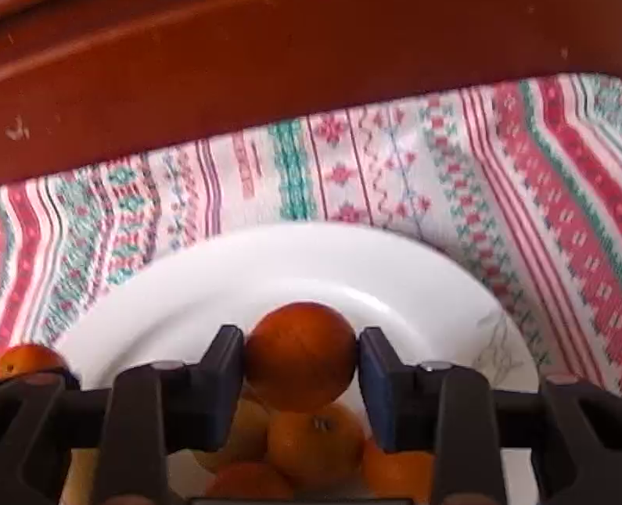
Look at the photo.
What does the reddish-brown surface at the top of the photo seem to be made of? Varnished or painted wood
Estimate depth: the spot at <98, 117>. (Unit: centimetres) 30.0
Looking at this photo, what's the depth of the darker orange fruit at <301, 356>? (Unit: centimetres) 13.2
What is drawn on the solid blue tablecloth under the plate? The cloth isn't solid blue; it is white with red, pink and green patterned stripes.
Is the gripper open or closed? It is partly open, with its fingers on either side of a round orange fruit.
